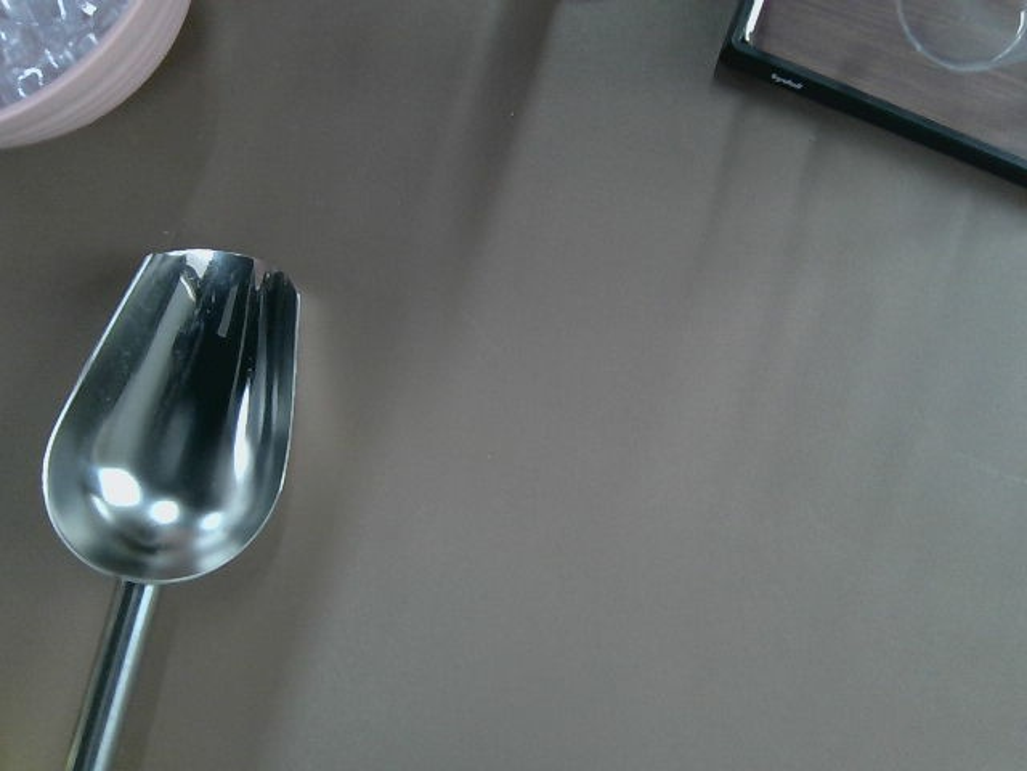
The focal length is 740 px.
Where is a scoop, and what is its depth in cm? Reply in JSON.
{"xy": [178, 434], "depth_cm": 32.2}
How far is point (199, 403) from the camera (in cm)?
32.5
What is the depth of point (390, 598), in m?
0.354
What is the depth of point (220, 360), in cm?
32.8
